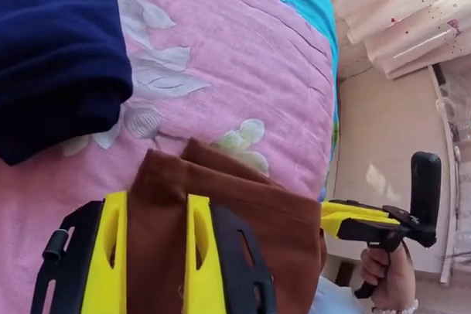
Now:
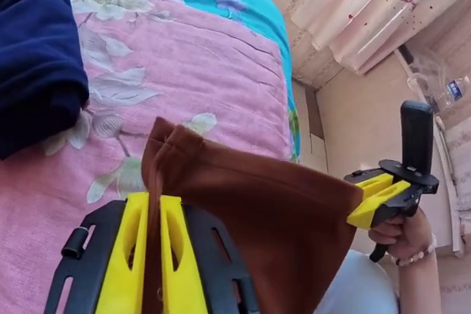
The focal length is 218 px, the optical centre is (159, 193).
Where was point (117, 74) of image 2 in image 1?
[157, 53]
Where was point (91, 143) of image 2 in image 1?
[121, 143]
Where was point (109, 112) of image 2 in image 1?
[145, 105]
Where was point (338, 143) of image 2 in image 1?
[352, 140]
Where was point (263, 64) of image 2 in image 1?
[316, 66]
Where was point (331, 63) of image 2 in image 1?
[362, 59]
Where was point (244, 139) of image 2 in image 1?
[290, 156]
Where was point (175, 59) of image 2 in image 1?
[226, 43]
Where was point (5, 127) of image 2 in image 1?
[13, 127]
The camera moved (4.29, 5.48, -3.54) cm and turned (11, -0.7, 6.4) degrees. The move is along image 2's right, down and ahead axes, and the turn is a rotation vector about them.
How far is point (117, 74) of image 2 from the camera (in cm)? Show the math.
Match in image 1: (157, 53)
Lens distortion: too large to triangulate
Estimated depth ~ 27.3 cm
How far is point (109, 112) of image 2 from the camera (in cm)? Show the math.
Match in image 1: (145, 105)
Lens distortion: too large to triangulate
Estimated depth ~ 25.3 cm
